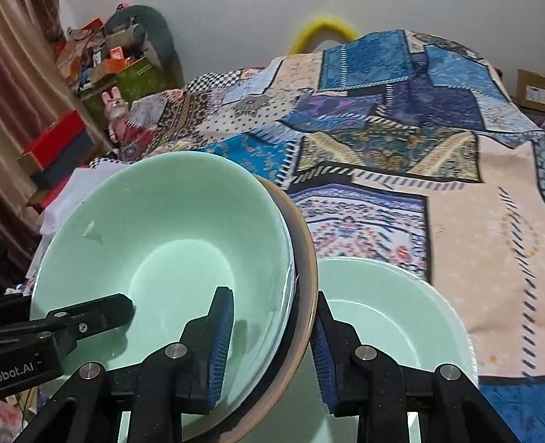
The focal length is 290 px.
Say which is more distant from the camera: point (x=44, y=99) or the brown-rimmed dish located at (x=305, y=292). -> Point (x=44, y=99)
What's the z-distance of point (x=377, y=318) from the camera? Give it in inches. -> 8 inches
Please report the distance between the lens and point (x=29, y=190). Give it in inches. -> 45 inches
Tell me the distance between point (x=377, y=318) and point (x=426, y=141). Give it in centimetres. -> 24 centimetres
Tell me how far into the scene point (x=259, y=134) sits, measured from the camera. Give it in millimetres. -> 432 millimetres
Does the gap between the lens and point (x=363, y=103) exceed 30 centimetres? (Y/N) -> Y
